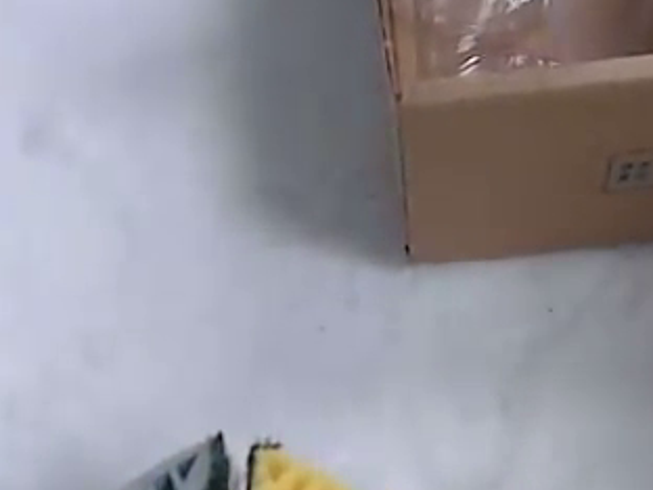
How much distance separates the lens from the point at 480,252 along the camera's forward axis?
7.22 inches

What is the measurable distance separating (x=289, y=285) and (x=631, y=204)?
6.6cm

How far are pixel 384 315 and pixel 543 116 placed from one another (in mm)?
54

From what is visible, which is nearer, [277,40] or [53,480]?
[53,480]

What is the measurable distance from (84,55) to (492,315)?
0.384 ft

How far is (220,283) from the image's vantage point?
0.19 m

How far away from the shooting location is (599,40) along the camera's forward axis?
206mm

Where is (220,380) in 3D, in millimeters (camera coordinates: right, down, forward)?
(-21, 26, 182)

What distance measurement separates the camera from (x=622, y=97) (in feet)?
0.47

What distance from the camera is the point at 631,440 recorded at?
16.5 cm

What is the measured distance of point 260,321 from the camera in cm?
18.7

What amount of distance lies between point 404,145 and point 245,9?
3.53 inches

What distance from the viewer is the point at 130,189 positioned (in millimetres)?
207

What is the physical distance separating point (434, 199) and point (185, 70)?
3.20 inches

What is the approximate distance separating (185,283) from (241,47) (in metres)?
0.06

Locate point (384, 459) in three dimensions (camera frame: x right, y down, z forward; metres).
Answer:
(0.010, 0.039, 0.170)

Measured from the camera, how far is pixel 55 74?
0.741 ft

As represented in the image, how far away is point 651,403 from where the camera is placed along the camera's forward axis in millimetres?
168

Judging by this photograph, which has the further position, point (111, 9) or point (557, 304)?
point (111, 9)

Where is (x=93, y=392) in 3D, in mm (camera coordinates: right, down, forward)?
(-46, 29, 184)

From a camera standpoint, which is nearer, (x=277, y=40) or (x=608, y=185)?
(x=608, y=185)
